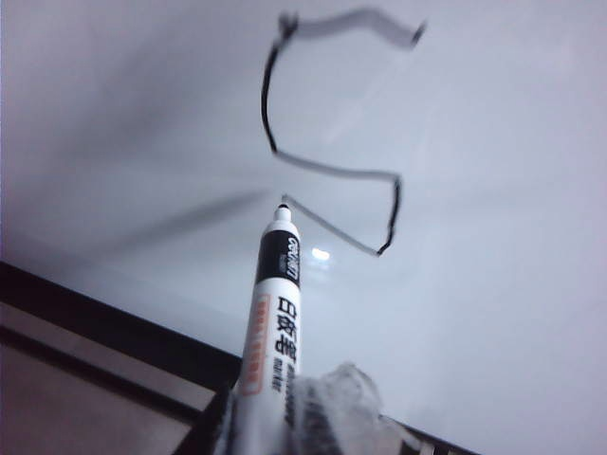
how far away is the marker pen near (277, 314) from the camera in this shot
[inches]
4.5
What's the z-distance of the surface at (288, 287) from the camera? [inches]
4.9
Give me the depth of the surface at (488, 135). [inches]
5.9
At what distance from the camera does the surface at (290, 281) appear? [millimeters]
129
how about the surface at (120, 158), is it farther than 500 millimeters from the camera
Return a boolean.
False
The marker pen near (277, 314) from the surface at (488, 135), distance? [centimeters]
9.7
